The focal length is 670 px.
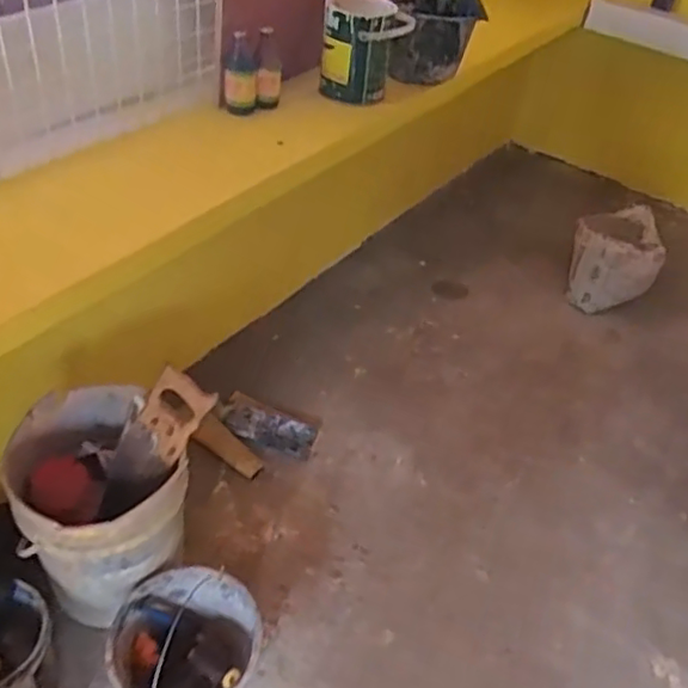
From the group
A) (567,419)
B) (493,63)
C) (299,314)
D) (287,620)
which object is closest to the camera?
(287,620)

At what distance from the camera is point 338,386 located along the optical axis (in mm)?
2008

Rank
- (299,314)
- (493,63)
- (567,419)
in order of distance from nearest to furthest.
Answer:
(567,419), (299,314), (493,63)

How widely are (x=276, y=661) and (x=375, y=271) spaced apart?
142.8cm

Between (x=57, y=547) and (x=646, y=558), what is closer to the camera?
(x=57, y=547)

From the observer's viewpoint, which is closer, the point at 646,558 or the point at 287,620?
the point at 287,620

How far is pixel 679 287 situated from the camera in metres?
2.422

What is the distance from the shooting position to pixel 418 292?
237.1 cm

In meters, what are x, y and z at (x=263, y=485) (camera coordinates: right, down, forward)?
(-0.201, 0.353, 1.681)

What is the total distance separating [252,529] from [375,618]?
341 mm

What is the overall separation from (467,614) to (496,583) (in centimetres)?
10.2

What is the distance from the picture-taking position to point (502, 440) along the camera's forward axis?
6.142 ft

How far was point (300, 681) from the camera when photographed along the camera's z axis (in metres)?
1.334

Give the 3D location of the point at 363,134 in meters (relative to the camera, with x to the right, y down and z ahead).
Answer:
(0.050, -0.527, 1.694)

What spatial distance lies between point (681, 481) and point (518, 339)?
0.660m

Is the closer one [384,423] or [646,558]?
[646,558]

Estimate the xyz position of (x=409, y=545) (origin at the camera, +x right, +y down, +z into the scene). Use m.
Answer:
(0.157, 0.485, 1.623)

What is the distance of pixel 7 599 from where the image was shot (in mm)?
1253

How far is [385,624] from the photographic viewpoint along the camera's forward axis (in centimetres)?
146.1

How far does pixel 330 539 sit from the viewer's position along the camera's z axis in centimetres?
159.4

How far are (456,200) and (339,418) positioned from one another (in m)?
1.279

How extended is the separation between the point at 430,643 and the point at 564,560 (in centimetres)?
35.4

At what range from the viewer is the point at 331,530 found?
5.274 feet
